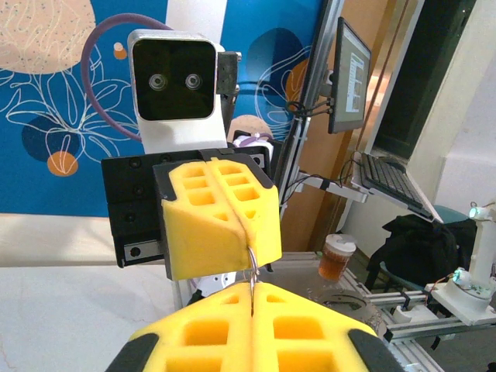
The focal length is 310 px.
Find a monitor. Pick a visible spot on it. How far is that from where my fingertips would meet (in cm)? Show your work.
Where the fingertips would meet: pixel (253, 298), depth ~ 9.4 cm
Monitor: pixel (352, 61), depth ~ 70.4 cm
Ahead = object depth - fingertip depth = 70.4 - 9.4 = 61.0 cm
Right of the fingertips ~ 24.0 cm
Down from the fingertips ~ -32.3 cm
Distance = sqrt(ahead**2 + right**2 + down**2) = sqrt(61.0**2 + 24.0**2 + (-32.3)**2) = 73.1 cm
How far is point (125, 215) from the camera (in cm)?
16.8
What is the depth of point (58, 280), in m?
0.707
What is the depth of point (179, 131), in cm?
18.1
